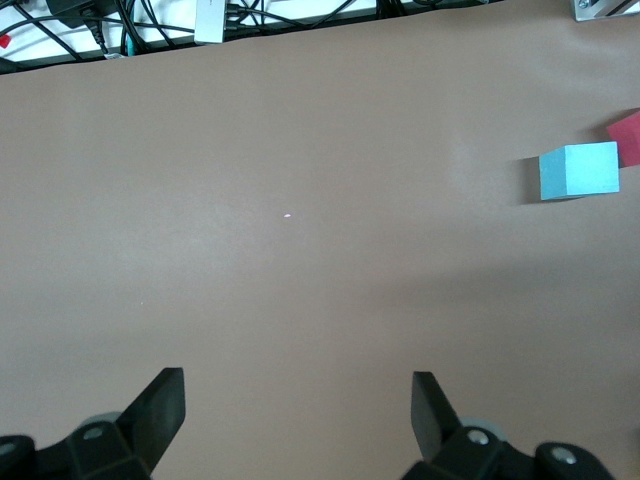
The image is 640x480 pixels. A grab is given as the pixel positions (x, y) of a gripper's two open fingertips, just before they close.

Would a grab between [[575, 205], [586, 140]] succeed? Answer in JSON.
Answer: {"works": true}

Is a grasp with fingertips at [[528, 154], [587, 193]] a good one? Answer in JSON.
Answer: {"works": false, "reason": "finger_hits_object"}

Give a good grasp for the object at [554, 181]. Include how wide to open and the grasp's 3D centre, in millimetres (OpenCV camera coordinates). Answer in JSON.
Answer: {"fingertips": [[566, 143], [584, 202]], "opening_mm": 78, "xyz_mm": [316, -89, 482]}

